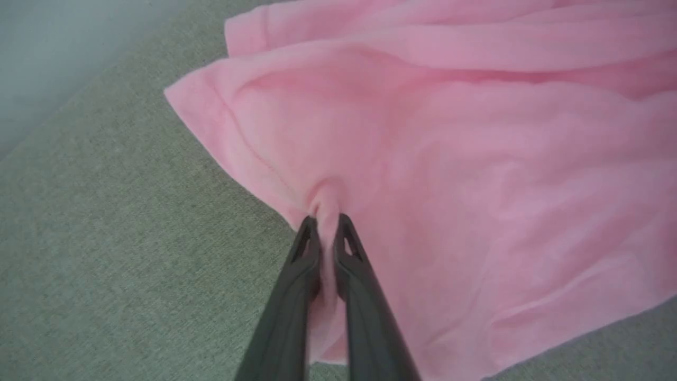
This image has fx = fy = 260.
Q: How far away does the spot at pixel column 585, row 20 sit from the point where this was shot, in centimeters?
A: approx. 11.5 centimeters
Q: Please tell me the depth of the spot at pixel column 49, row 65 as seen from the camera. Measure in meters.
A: approx. 0.227 meters
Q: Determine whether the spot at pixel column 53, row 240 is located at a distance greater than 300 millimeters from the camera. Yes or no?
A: no
